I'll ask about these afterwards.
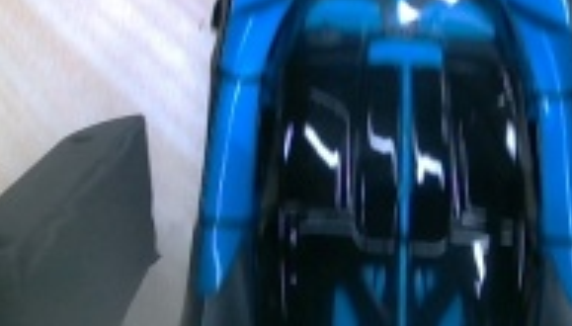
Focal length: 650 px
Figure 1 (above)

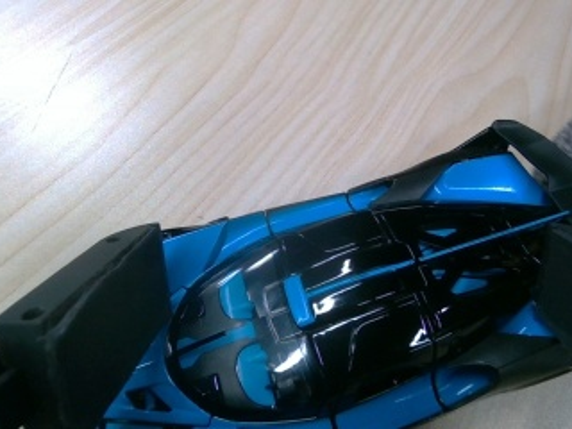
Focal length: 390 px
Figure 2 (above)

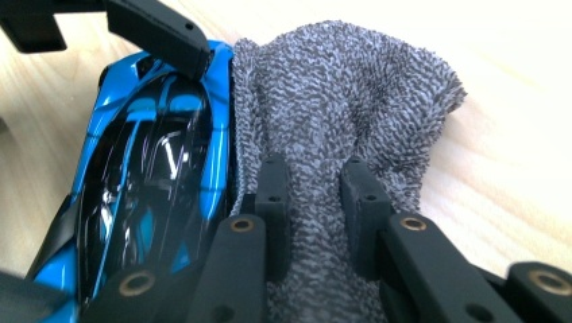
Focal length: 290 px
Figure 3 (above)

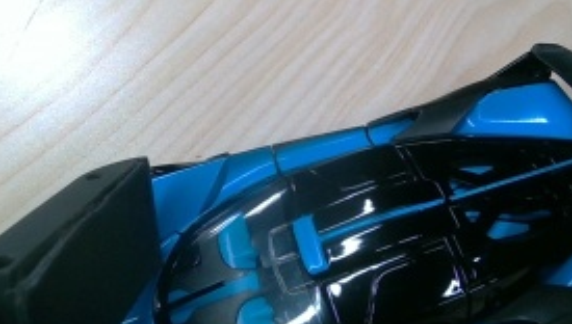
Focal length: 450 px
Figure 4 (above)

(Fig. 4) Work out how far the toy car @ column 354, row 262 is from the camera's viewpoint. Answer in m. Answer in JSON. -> {"estimate_m": 0.084}
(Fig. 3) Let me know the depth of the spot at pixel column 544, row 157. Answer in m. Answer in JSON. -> {"estimate_m": 0.116}
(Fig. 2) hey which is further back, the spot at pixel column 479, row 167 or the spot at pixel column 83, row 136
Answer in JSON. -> {"estimate": "spot at pixel column 83, row 136"}
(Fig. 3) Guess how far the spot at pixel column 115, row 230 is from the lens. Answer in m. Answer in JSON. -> {"estimate_m": 0.094}
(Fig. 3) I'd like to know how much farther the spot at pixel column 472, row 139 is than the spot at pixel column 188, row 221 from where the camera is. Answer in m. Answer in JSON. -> {"estimate_m": 0.027}
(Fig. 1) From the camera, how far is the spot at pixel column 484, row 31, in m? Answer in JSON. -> {"estimate_m": 0.081}
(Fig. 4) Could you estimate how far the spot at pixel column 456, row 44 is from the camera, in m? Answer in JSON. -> {"estimate_m": 0.160}
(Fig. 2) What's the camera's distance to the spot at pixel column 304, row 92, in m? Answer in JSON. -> {"estimate_m": 0.167}
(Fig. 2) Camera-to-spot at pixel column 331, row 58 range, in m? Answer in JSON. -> {"estimate_m": 0.178}
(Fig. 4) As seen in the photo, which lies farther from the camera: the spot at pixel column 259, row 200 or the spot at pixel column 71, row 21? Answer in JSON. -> {"estimate": "spot at pixel column 71, row 21"}
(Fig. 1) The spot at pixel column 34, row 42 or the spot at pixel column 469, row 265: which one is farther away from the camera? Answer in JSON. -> {"estimate": "spot at pixel column 34, row 42"}
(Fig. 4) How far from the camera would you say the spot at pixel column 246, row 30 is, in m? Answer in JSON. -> {"estimate_m": 0.167}
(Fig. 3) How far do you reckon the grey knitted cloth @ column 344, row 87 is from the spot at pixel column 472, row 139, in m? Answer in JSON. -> {"estimate_m": 0.071}
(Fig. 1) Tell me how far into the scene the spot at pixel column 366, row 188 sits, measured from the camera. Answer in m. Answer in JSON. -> {"estimate_m": 0.077}
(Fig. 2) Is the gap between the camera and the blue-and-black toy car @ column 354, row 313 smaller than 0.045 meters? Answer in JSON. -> {"estimate": false}
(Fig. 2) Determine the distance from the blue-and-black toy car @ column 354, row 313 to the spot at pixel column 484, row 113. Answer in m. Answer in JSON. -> {"estimate_m": 0.122}
